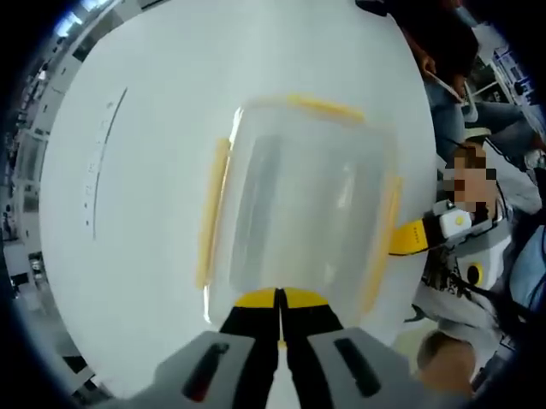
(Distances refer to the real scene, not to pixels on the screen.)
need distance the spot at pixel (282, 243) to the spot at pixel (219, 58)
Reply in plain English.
Taking depth into account, the spot at pixel (282, 243) and the spot at pixel (219, 58) are 28.2 cm apart.
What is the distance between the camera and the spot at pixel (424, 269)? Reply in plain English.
The depth of the spot at pixel (424, 269) is 19.6 cm.
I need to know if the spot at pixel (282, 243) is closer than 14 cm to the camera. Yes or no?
No.
